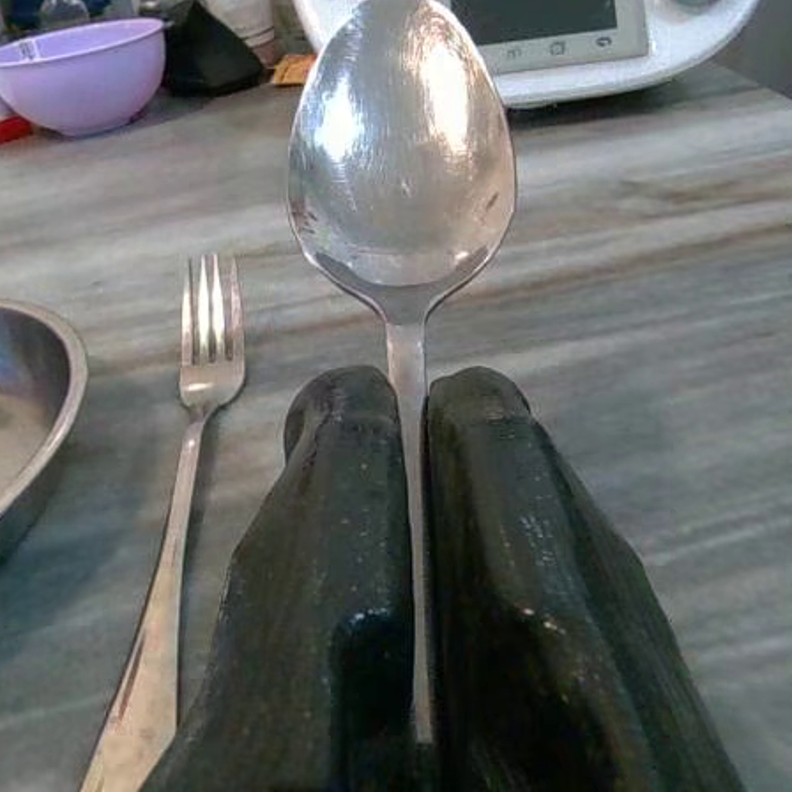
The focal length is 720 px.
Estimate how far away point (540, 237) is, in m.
0.305
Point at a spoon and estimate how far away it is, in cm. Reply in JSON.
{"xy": [403, 159], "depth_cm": 12.3}
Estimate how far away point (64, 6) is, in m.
0.610
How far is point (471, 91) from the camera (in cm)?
12.8
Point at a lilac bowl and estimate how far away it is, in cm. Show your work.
Pixel: (76, 80)
Opposite edges: (1, 94), (163, 67)
Size in the image = sqrt((163 - 1)^2 + (94 - 67)^2) = 164 px
Physical size ≈ 12.2 cm
Distance = focal length * physical size / size in the image = 720 * 12.2 / 164 = 53.6 cm
